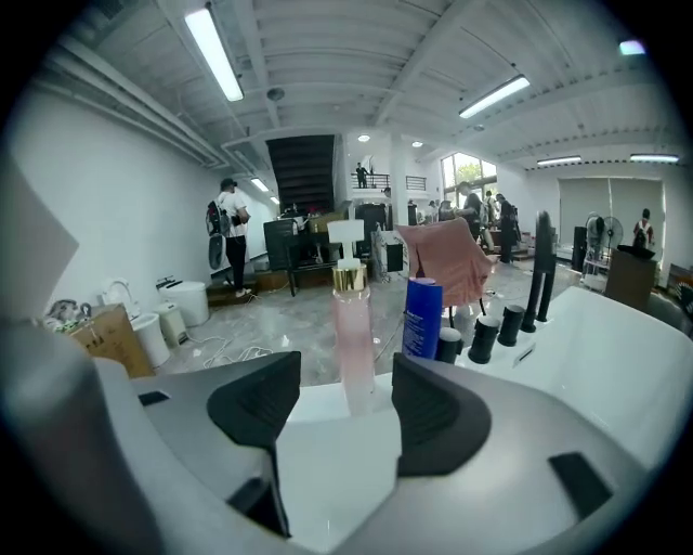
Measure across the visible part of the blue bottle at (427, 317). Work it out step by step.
Physical size ≈ 4.5 cm
Edges: (406, 316), (441, 319)
Size in pixels = √((441 − 406)² + (319 − 316)²) = 35 px
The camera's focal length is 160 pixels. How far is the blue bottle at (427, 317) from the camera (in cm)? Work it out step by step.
Depth = focal length × physical size / size in pixels = 160 × 4.5 / 35 = 20.6 cm
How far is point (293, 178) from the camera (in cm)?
352.8
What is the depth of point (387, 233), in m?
2.398
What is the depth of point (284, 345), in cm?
124.2
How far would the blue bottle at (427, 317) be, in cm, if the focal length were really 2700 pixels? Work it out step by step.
Depth = focal length × physical size / size in pixels = 2700 × 4.5 / 35 = 347.1 cm
